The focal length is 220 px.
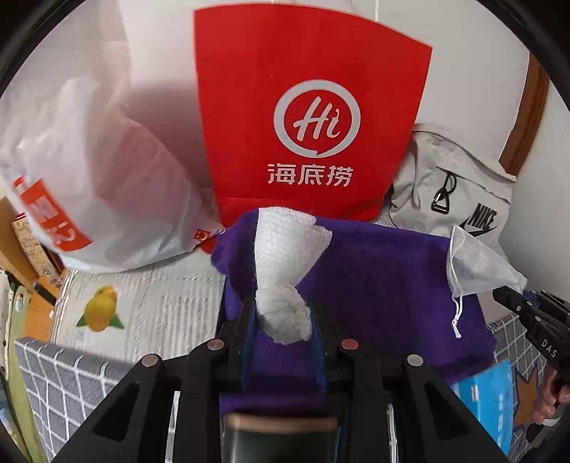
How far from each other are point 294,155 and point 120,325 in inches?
10.92

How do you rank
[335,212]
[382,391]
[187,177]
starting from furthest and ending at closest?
1. [335,212]
2. [187,177]
3. [382,391]

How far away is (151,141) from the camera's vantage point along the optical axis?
174 mm

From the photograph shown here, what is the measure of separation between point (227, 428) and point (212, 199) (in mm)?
269

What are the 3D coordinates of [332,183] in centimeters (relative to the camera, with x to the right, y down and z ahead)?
(6.0, -7.5, 24.5)

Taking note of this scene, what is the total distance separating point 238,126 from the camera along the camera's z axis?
0.186 meters

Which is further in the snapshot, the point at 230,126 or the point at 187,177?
the point at 187,177

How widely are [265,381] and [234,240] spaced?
0.492ft

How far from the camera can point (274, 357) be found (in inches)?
7.55

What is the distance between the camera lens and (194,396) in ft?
0.171

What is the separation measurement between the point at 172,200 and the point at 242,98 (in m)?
0.131

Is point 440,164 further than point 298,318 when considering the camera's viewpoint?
Yes

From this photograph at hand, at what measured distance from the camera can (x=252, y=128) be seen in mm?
188

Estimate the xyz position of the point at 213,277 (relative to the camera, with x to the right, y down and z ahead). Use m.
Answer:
(-0.080, 0.036, 0.250)

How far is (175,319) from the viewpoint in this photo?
0.213 meters

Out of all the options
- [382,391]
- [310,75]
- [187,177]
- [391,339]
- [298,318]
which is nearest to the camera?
[382,391]

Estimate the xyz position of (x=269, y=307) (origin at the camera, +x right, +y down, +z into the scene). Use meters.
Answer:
(-0.006, 0.031, 0.109)

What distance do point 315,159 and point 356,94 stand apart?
0.276 ft

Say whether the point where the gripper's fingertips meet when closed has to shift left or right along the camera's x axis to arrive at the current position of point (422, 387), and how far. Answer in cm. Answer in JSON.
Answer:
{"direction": "right", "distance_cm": 4.7}

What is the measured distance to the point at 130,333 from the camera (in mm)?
192

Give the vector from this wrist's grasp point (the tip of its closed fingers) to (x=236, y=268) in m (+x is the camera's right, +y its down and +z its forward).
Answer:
(-0.044, -0.013, 0.086)

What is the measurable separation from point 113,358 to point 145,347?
4.9 cm

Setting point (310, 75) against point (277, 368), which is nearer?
point (310, 75)

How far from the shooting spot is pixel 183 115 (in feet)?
0.835

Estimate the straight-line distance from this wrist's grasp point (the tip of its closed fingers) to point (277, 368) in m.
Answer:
0.097

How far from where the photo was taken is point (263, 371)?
0.183m

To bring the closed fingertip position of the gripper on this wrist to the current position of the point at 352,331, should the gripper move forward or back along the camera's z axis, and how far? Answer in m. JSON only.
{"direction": "forward", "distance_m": 0.083}
